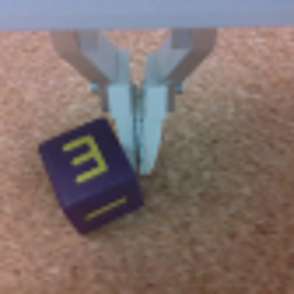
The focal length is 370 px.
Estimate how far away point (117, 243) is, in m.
0.177
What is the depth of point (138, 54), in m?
0.238
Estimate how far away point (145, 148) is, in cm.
23.9
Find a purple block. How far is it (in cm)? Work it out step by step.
Location: (92, 180)
Edge pixels: (58, 191), (124, 158)
Span in the image = sqrt((124 - 58)^2 + (191 - 158)^2) = 74 px
True span ≈ 2.9 cm
Distance from the camera = focal length * true span / span in the image = 370 * 2.9 / 74 = 14.5 cm
